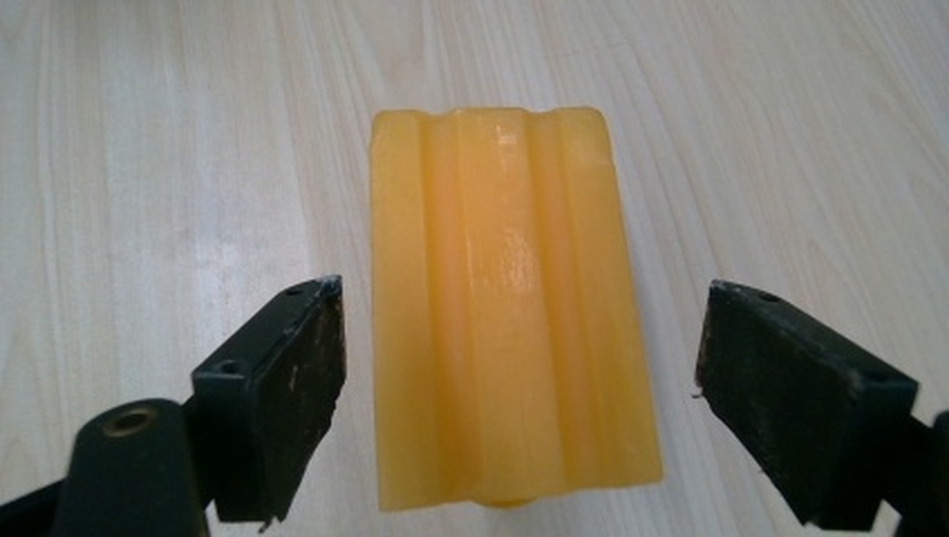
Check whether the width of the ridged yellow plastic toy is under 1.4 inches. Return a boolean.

False

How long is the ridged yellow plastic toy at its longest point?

Around 4.3 inches

